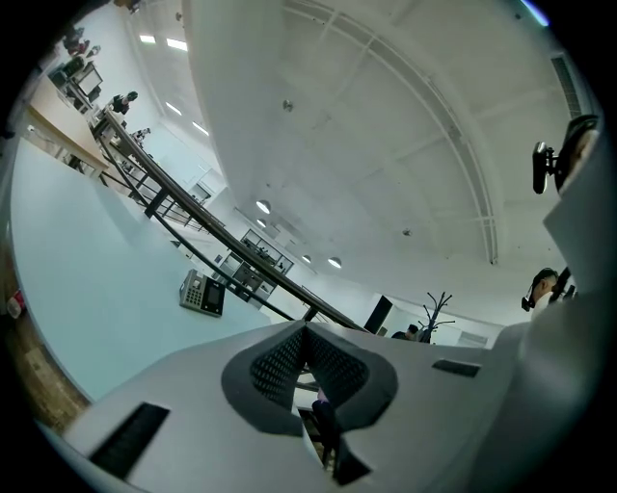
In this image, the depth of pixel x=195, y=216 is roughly 72 cm.
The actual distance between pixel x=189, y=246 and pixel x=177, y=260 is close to 21 cm.
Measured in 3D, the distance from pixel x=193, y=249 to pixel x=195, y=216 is 21 cm.
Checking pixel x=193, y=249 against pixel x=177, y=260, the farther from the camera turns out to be pixel x=193, y=249.
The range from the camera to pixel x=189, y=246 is 75 cm.
